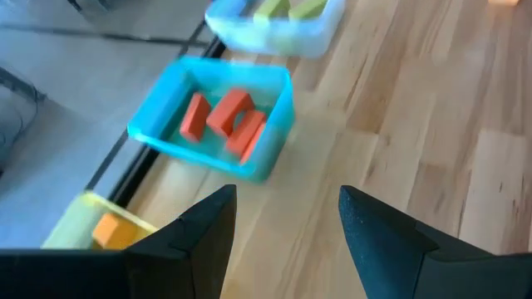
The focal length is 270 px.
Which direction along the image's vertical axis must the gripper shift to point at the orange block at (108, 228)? down
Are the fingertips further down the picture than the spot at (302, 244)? no
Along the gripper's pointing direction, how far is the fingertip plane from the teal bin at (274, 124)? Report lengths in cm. 18.0
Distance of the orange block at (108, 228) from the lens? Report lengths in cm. 31.1
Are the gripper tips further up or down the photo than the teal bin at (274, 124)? down
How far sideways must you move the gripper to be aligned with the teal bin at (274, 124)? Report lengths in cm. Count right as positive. -0.4
